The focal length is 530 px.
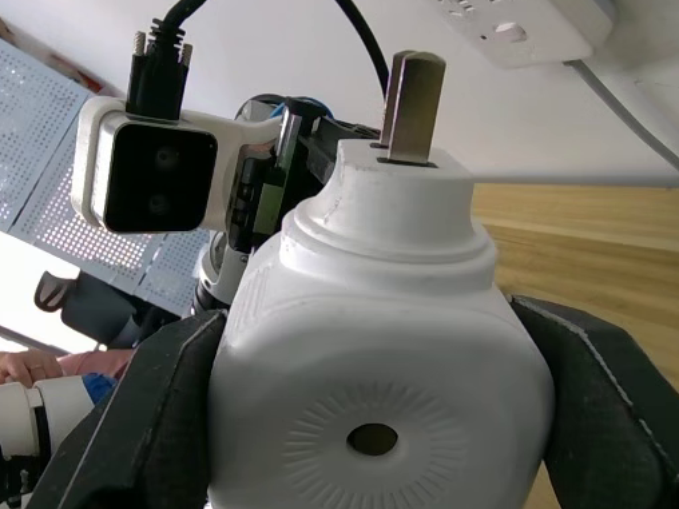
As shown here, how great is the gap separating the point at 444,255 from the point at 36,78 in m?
1.347

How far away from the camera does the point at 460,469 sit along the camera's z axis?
0.084 meters

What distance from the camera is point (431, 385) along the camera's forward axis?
0.078m

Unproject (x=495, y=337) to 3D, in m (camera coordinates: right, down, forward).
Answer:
(0.023, 0.012, 0.078)

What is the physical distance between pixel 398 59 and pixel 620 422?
2.39 inches

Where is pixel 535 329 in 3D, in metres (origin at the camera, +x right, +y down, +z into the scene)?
(0.035, 0.013, 0.094)

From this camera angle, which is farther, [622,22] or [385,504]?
[622,22]

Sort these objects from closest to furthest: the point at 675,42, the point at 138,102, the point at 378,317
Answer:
the point at 378,317 < the point at 138,102 < the point at 675,42

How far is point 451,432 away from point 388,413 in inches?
0.41

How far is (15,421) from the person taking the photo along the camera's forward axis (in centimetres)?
30.3

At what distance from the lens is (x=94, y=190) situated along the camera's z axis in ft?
0.603

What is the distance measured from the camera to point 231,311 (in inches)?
3.60

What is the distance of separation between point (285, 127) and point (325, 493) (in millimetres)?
147

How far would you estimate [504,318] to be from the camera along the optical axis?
81 mm

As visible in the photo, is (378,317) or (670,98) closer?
(378,317)

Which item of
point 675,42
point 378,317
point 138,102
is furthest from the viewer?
point 675,42

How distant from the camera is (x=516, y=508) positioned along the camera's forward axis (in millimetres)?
88

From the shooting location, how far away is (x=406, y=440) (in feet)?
0.273

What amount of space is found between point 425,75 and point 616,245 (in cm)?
39.2

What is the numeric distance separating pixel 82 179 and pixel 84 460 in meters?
0.154

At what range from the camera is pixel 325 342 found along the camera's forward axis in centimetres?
7.5

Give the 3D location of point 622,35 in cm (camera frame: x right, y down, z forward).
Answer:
(15.7, -12.2, 29.6)

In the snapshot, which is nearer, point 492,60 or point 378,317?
point 378,317
